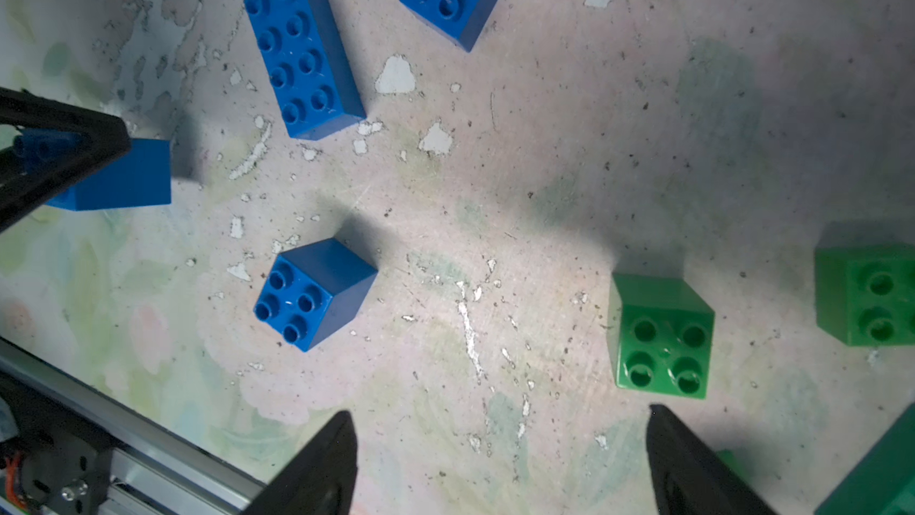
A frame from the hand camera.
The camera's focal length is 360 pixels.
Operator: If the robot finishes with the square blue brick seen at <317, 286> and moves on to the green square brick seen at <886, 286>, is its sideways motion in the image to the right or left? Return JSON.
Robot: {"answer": "right"}
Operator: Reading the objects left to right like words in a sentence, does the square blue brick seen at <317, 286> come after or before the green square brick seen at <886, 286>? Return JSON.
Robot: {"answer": "before"}
